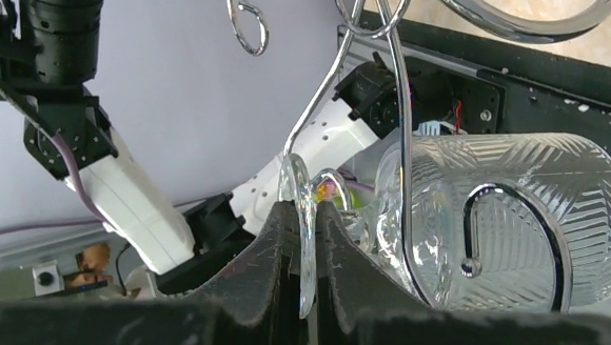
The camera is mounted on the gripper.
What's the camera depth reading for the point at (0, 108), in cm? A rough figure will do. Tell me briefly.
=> Roughly 67 cm from the viewpoint.
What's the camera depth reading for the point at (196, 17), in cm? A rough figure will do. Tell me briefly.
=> Roughly 73 cm from the viewpoint.
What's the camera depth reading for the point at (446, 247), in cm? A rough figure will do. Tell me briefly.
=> Roughly 14 cm from the viewpoint.
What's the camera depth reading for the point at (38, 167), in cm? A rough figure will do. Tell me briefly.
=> Roughly 73 cm from the viewpoint.
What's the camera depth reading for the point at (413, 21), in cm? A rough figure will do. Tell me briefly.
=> Roughly 64 cm from the viewpoint.
